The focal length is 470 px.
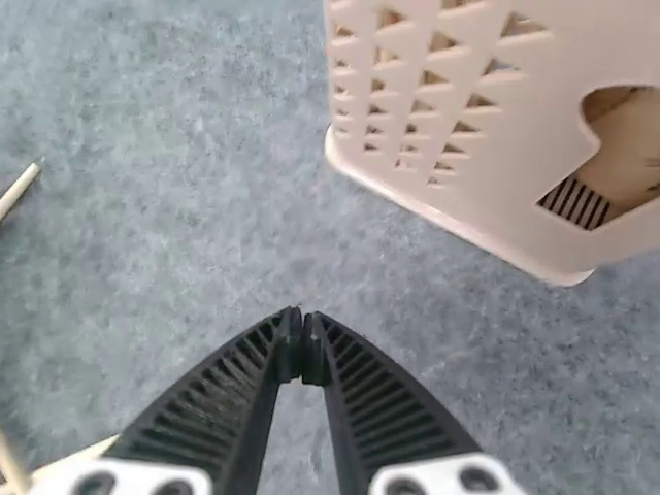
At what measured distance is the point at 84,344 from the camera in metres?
0.219

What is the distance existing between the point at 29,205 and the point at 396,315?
191 mm

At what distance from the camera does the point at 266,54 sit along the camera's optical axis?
24.9cm

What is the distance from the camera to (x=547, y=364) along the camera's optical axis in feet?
0.667

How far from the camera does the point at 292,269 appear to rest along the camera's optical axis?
220 millimetres

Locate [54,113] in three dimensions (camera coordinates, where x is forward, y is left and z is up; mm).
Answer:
(249, 144, 68)

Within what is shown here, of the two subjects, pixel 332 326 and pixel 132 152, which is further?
pixel 132 152

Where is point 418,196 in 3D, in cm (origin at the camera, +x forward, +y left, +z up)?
(21.5, -4.2, 2.1)

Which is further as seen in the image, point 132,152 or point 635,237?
point 132,152

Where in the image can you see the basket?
(485, 124)

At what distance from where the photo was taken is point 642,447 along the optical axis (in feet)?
0.636

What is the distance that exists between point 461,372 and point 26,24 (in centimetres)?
29.6

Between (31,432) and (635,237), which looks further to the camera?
(31,432)

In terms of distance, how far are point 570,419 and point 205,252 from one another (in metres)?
0.178

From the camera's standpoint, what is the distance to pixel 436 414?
0.301 feet

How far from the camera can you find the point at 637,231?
15.0 centimetres

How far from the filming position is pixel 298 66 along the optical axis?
246 mm

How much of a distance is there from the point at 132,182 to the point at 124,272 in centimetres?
4.6
